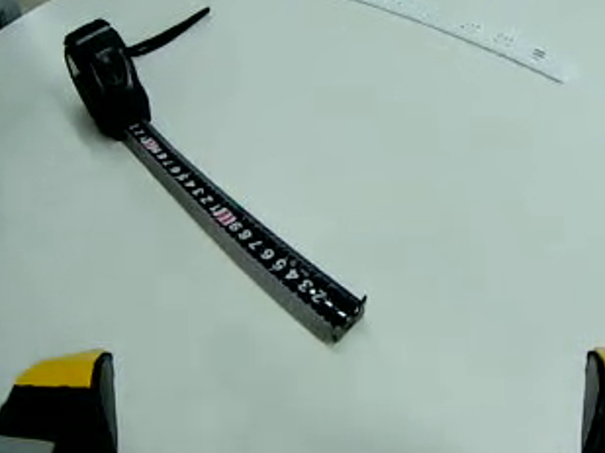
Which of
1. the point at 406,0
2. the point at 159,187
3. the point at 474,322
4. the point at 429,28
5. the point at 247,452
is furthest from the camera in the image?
the point at 406,0

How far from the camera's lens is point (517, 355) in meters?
0.20

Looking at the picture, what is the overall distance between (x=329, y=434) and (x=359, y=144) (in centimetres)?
20.2

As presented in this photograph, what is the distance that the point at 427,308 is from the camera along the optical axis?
0.23 m

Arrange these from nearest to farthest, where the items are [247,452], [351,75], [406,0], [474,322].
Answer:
[247,452]
[474,322]
[351,75]
[406,0]

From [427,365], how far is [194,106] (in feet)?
0.88

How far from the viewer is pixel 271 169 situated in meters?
0.29

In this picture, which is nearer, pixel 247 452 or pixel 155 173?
pixel 247 452

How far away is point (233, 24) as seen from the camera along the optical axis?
42.1cm

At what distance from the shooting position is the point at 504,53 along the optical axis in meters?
0.37

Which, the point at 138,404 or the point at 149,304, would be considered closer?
the point at 138,404

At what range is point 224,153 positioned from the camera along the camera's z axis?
302 mm

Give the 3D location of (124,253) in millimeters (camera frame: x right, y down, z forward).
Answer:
(-117, 21, 255)

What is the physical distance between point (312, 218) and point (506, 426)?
17.1 cm

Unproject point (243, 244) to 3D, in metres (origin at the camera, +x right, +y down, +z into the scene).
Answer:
(-0.035, 0.011, 0.243)

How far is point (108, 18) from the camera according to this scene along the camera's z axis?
18.18 inches

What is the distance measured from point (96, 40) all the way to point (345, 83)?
0.21 meters

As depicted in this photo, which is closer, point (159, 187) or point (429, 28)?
point (159, 187)

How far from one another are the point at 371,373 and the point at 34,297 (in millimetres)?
219

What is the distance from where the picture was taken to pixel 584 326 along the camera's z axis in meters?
0.21

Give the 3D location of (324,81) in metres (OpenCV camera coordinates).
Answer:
(0.018, -0.126, 0.347)

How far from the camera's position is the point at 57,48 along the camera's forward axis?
16.86 inches

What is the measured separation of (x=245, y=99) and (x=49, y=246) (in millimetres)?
200
